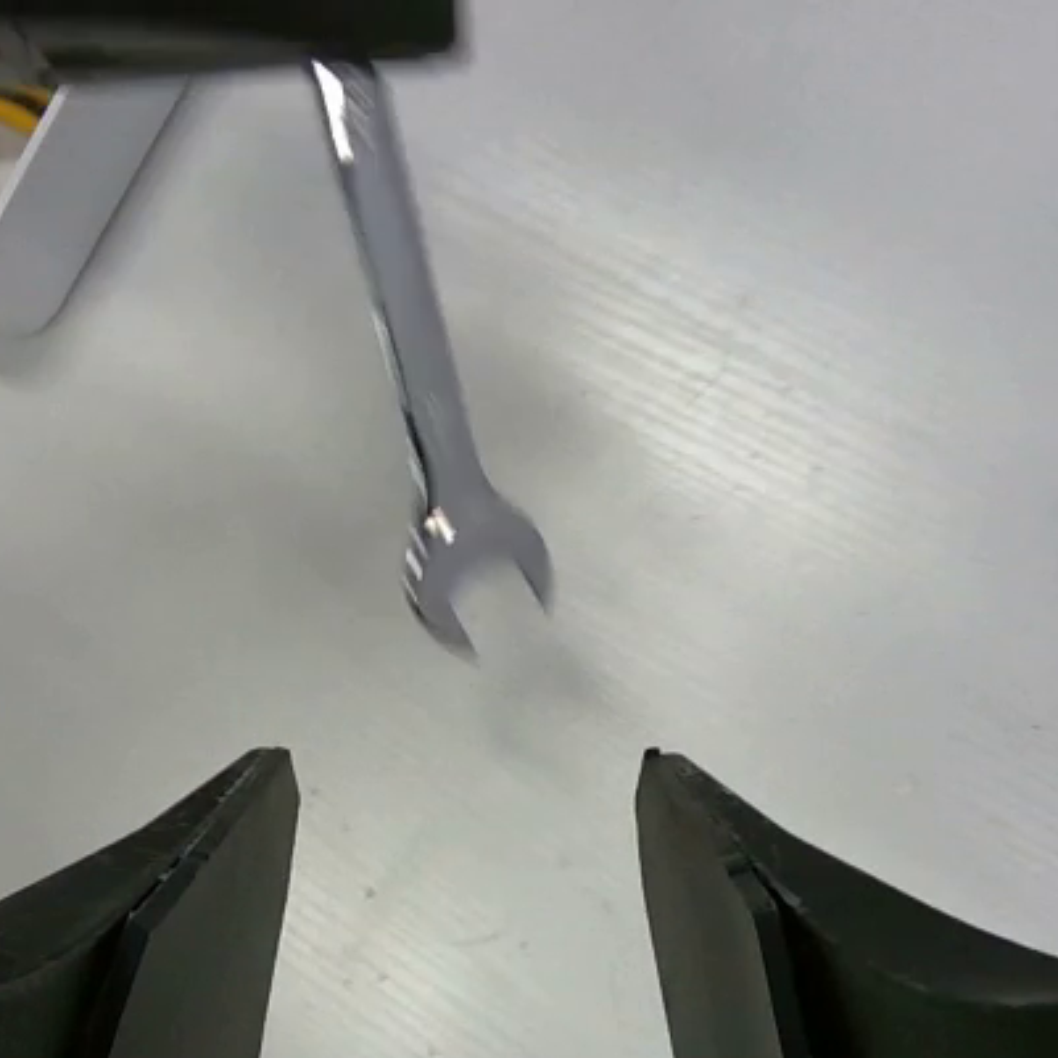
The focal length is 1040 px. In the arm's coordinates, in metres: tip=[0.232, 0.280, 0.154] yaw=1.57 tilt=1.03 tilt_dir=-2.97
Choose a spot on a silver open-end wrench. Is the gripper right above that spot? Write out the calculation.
Silver open-end wrench: pixel (465, 526)
Where the gripper would land: (617, 780)
Gap right in the picture ~ -0.027 m
Gap up in the picture ~ 0.061 m
Picture right, in the arm's axes = (cos(yaw), sin(yaw)) = (cos(1.57), sin(1.57)) = (0.001, 1.000)
Picture up, in the arm's axes = (-sin(yaw), cos(yaw)) = (-1.000, 0.001)
Move = gap right * picture right + gap up * picture up = -0.027 * (0.001, 1.000) + 0.061 * (-1.000, 0.001) = (-0.061, -0.027) m
Target = tip + move = (0.232, 0.280) + (-0.061, -0.027) = (0.171, 0.253) m
Length of the move = sqrt((-0.061)**2 + (-0.027)**2) = 0.067 m
Lined up (within 0.02 m)? 0.067 >= 0.02, so no
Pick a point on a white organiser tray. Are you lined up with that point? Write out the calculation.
White organiser tray: pixel (56, 191)
Where the gripper would land: (617, 780)
Gap right in the picture ~ -0.173 m
Gap up in the picture ~ 0.190 m
Picture right, in the arm's axes = (cos(yaw), sin(yaw)) = (cos(1.57), sin(1.57)) = (0.001, 1.000)
Picture up, in the arm's axes = (-sin(yaw), cos(yaw)) = (-1.000, 0.001)
Move = gap right * picture right + gap up * picture up = -0.173 * (0.001, 1.000) + 0.190 * (-1.000, 0.001) = (-0.190, -0.173) m
Target = tip + move = (0.232, 0.280) + (-0.190, -0.173) = (0.042, 0.107) m
Length of the move = sqrt((-0.190)**2 + (-0.173)**2) = 0.257 m
Lined up (within 0.02 m)? 0.257 >= 0.02, so no
